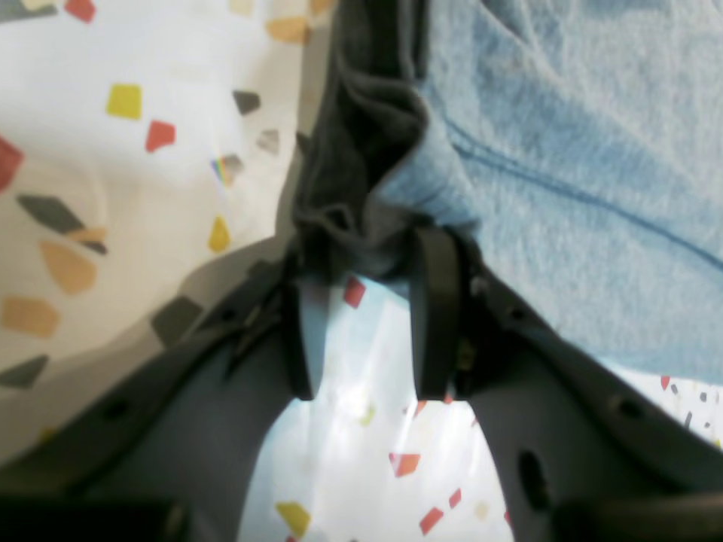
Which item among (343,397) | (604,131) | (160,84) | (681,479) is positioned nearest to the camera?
(681,479)

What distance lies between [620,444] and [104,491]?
0.218ft

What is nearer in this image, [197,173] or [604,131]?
[197,173]

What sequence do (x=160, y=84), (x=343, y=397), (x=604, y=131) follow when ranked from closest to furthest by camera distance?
(x=160, y=84)
(x=343, y=397)
(x=604, y=131)

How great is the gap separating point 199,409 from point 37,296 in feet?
0.179

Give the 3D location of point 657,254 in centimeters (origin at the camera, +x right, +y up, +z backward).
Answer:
(15.5, 0.8, -20.7)

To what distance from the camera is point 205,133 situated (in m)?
0.111

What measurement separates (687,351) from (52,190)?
11.69 inches

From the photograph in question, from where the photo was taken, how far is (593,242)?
0.599 ft

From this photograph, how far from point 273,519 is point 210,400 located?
2.65 inches

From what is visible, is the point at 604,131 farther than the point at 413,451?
Yes

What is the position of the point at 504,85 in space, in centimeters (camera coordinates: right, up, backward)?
(5.1, 6.6, -14.3)

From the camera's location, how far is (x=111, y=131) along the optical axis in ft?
0.330

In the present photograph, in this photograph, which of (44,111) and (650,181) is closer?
(44,111)

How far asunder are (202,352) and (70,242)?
0.165 feet

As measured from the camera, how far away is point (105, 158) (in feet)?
0.328

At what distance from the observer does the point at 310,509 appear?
123 mm

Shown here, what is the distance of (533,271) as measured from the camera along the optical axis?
0.166m

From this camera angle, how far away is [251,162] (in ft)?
0.384

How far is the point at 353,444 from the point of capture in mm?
130

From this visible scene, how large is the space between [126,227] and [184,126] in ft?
0.098

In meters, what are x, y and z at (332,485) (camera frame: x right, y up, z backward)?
(-0.009, -0.067, -0.126)

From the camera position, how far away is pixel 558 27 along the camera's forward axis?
0.184 meters
